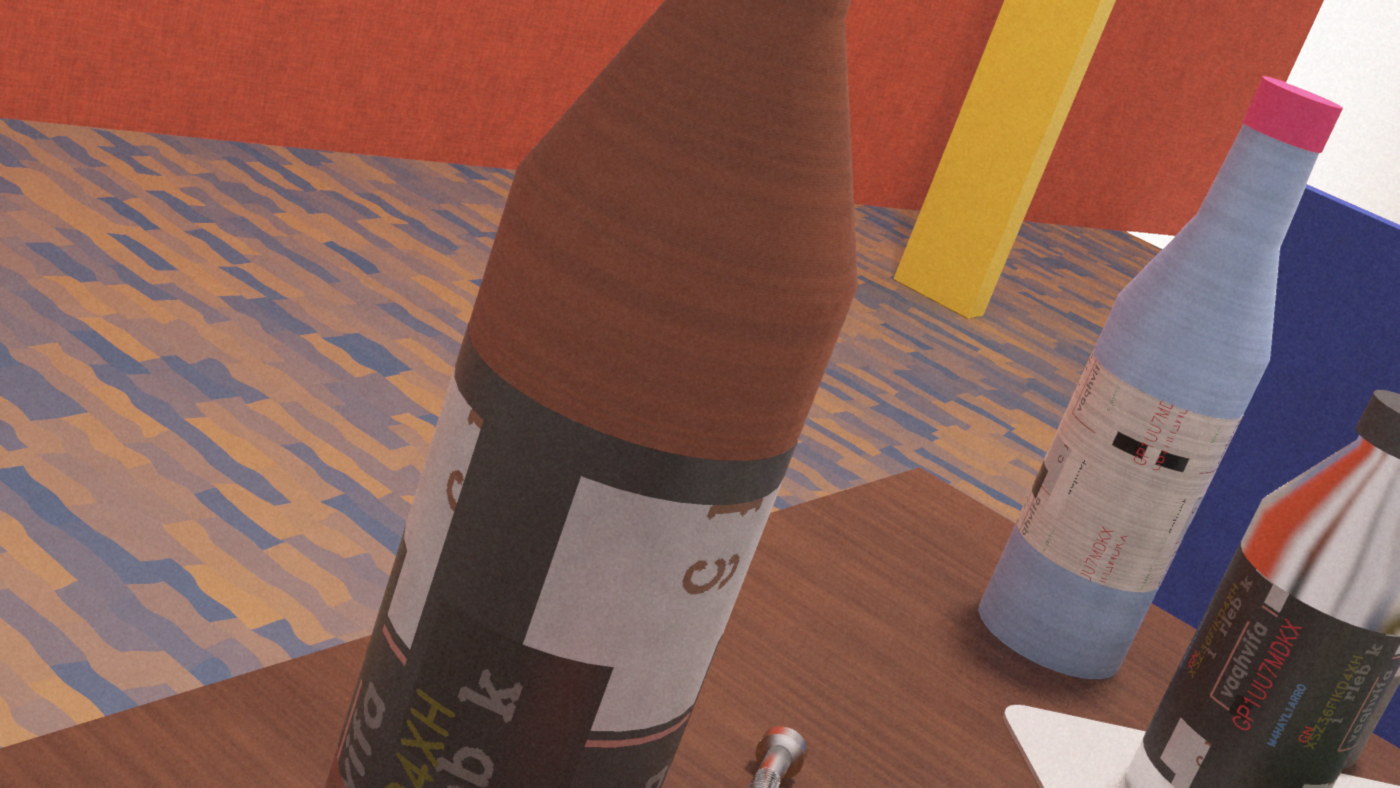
3D distance between point [379, 770] and the bottle seen at [1157, 405] - 0.354 metres
depth at the bottle seen at [1157, 405] - 0.643 metres
distance from camera to point [431, 403] - 2.451 metres
farther target (point [737, 455], point [1067, 572]) - point [1067, 572]
d(point [1067, 572], point [431, 403]) - 1.854 metres
point [376, 466]/point [834, 276] farther from lens - point [376, 466]
camera range to point [1012, 573] - 0.687 metres
